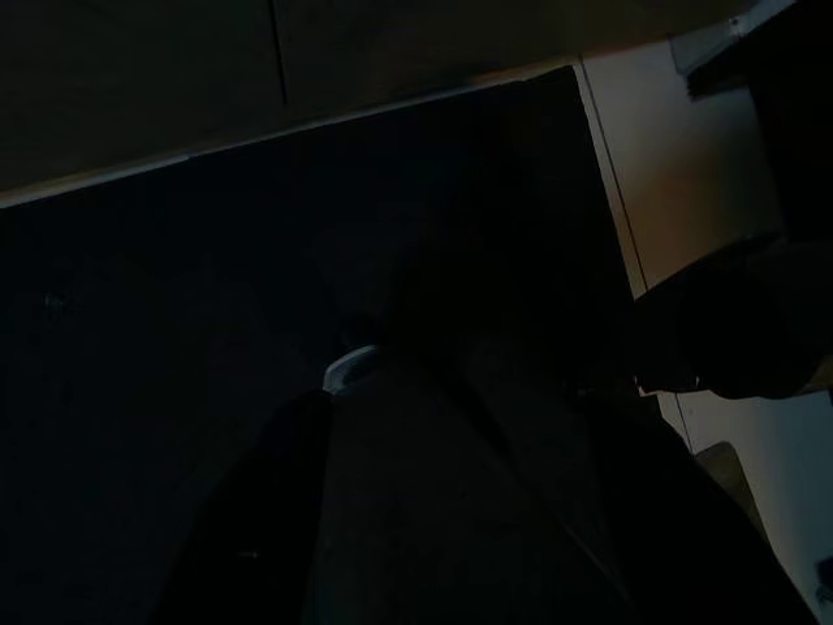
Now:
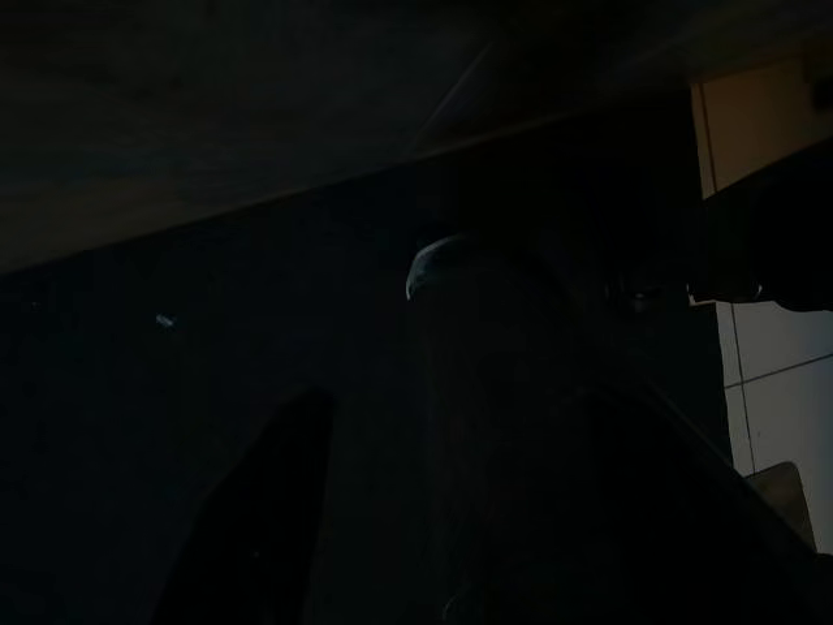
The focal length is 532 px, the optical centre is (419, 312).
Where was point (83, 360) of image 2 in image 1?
out of view
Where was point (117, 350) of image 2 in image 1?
out of view
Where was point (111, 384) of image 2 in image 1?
out of view
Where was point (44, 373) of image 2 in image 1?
out of view
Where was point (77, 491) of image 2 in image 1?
out of view
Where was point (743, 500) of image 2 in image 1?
on the gripper
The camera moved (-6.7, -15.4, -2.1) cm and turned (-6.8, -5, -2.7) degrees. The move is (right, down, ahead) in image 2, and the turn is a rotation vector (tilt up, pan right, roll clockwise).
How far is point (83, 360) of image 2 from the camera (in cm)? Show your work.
Match in image 1: out of view, so can't triangulate
Depth by eye ≈ 58.1 cm
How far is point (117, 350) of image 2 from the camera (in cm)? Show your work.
Match in image 1: out of view, so can't triangulate
Depth by eye ≈ 58.3 cm
